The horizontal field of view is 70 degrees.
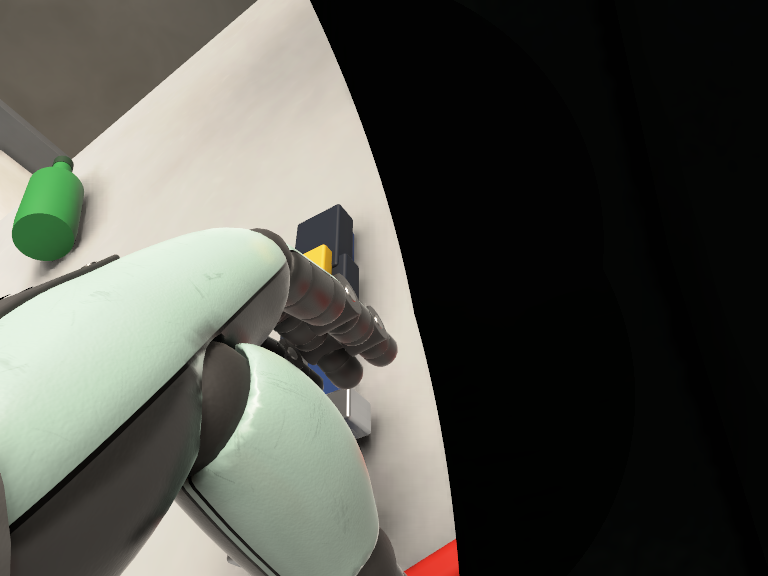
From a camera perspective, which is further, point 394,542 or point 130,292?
point 394,542

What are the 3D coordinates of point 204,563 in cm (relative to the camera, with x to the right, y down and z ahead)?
(-9.1, 14.0, 28.2)

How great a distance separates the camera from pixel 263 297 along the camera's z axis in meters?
0.111

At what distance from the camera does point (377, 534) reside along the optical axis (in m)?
0.104

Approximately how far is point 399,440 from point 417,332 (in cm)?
6.1

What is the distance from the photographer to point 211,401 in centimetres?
8.4

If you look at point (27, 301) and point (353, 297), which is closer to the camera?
point (27, 301)

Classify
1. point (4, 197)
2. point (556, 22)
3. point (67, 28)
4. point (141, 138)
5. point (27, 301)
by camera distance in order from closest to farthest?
1. point (556, 22)
2. point (27, 301)
3. point (141, 138)
4. point (4, 197)
5. point (67, 28)

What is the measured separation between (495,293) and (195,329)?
0.074 metres

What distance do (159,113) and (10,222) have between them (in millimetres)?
363

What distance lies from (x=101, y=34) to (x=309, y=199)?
14.558 ft

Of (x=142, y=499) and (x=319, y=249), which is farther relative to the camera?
(x=319, y=249)

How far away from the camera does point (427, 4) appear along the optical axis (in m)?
0.019

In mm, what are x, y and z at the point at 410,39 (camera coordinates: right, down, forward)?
(1, -9, 20)

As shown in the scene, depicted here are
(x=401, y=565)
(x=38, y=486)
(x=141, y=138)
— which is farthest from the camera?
(x=141, y=138)

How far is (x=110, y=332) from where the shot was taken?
0.238 feet

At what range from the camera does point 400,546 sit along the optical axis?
0.231 metres

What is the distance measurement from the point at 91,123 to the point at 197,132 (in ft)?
13.912

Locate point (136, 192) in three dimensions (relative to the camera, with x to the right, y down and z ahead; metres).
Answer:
(-0.316, -0.122, 0.707)

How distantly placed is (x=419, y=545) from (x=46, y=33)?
15.638 ft

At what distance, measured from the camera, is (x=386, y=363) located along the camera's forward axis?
0.706 ft

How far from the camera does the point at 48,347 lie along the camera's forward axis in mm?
66

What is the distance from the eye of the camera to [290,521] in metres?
0.089
